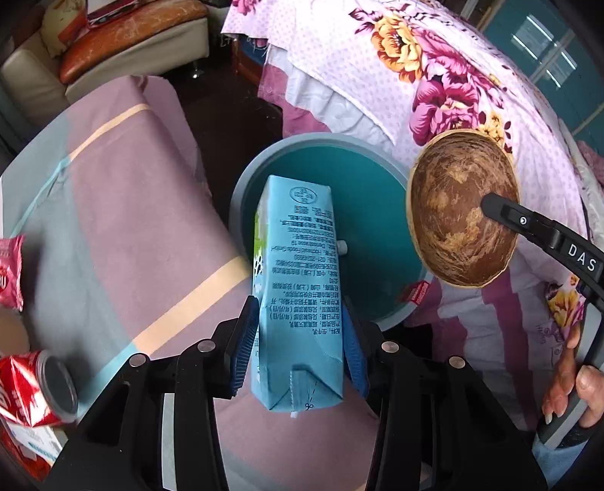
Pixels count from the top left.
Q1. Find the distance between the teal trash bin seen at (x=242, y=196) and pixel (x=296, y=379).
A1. 17.6 cm.

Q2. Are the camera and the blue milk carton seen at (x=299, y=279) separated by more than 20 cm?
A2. No.

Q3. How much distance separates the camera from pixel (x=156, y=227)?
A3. 14.2 cm.

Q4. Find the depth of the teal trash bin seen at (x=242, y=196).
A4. 21.9 cm.

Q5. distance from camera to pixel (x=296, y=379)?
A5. 9.1 cm.

